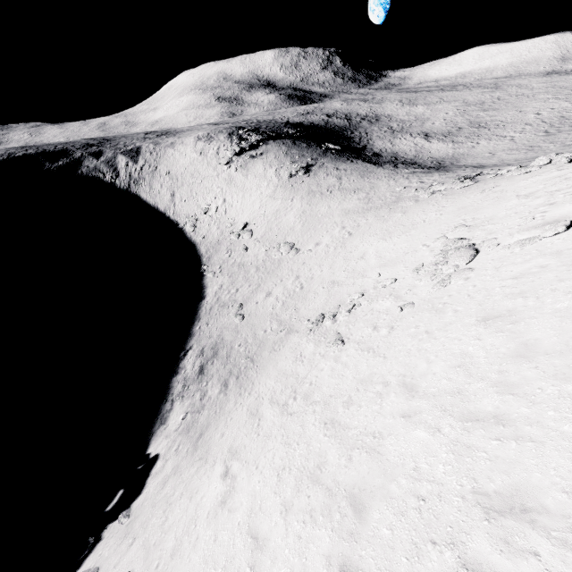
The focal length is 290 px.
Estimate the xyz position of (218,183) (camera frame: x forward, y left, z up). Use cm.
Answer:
(4888, 1153, 1749)

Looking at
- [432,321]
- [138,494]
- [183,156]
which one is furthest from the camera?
[183,156]

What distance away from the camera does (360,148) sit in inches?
2154

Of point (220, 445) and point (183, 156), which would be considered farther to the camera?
point (183, 156)

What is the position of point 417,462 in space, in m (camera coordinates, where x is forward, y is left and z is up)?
(6.88, -3.17, -4.24)

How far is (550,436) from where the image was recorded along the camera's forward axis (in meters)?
5.46

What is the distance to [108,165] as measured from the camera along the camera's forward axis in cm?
5294

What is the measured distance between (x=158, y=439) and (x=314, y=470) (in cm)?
1123

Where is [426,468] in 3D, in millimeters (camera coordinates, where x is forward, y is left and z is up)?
(6574, -3236, -4201)

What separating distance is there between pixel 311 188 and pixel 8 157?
53.7 metres

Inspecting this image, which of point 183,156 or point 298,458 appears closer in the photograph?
point 298,458

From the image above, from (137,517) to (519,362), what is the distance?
14637 millimetres

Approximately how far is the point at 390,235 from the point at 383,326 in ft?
41.4

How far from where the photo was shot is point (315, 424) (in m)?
11.1

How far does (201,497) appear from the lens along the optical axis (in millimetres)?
10945

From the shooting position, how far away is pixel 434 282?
570 inches

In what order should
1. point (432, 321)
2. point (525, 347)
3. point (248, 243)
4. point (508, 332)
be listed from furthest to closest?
1. point (248, 243)
2. point (432, 321)
3. point (508, 332)
4. point (525, 347)

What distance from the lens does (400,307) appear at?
48.1 feet

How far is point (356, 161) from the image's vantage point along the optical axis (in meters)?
47.2

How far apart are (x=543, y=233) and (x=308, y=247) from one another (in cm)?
2239

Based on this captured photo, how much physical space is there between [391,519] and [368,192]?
115ft

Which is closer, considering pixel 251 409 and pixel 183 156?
pixel 251 409

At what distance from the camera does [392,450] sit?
7.70m
